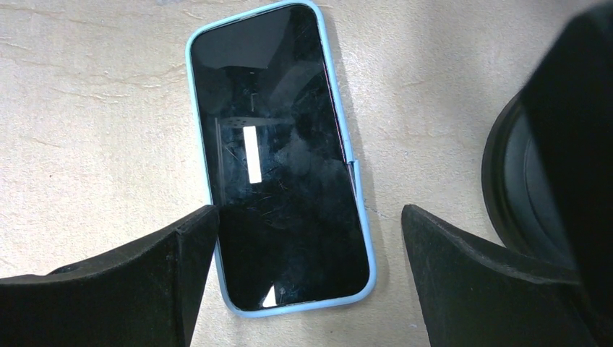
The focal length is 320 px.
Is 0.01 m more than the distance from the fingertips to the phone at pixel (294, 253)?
No
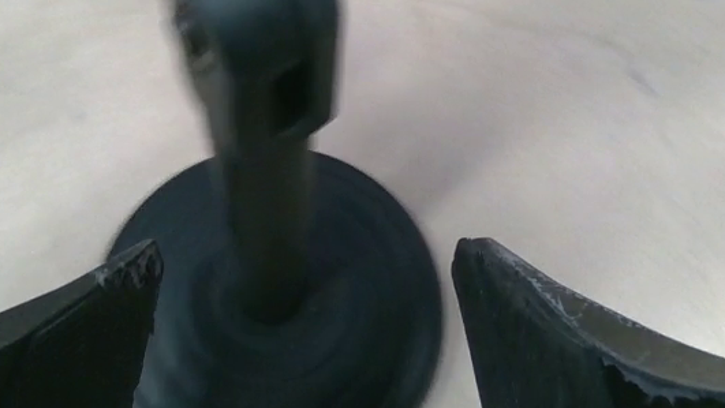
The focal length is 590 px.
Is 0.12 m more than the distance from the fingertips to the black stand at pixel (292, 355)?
Yes
